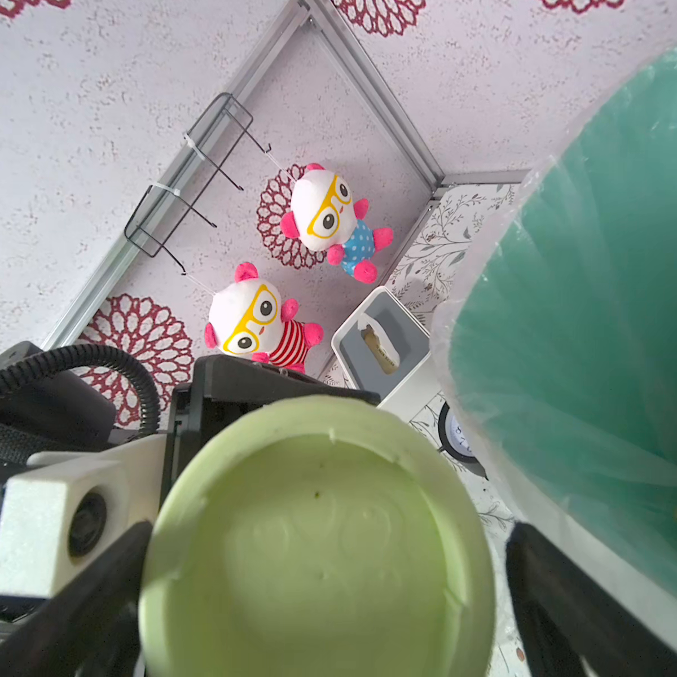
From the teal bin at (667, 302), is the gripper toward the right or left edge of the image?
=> left
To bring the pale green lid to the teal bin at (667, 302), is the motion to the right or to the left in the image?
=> right
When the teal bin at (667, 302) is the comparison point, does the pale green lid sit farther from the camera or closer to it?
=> closer
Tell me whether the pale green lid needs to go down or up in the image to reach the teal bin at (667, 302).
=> up
